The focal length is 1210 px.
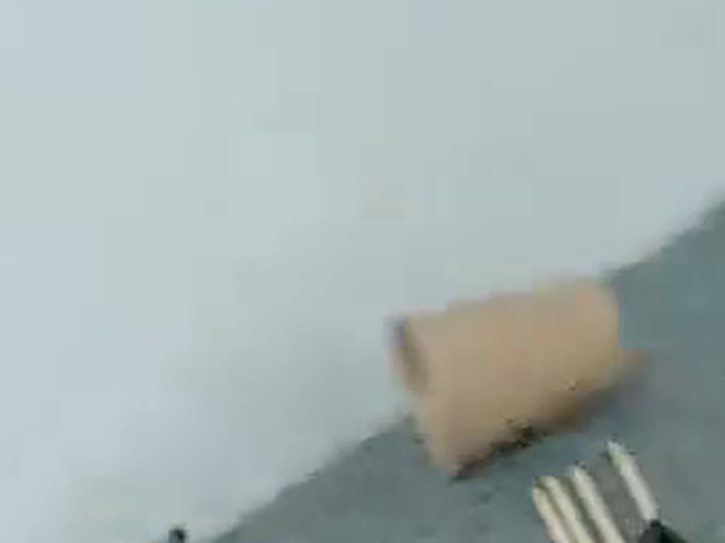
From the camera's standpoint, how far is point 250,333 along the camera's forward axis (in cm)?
52.7

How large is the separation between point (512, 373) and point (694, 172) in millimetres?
170

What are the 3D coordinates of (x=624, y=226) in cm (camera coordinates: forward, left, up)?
(56.0, -11.8, 2.0)

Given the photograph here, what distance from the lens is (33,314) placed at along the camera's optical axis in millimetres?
482

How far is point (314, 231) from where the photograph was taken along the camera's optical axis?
1.726 ft

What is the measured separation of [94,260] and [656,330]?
0.219 meters

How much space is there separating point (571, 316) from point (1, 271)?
218 mm

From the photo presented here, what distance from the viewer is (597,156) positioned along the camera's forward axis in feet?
1.859

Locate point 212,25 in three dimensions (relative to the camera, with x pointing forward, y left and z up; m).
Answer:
(0.468, 0.057, 0.094)

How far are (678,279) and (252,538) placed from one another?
0.182m

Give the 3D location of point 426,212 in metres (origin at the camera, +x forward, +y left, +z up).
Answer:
(0.546, -0.028, 0.026)

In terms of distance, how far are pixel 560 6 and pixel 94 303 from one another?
234 mm

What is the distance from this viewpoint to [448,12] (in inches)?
20.09

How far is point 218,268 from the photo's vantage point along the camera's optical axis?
1.681 feet

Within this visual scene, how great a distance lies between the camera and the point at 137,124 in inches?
18.57

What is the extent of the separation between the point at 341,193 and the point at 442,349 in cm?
10.4

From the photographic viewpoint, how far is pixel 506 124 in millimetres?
548

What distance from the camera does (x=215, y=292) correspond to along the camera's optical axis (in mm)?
515
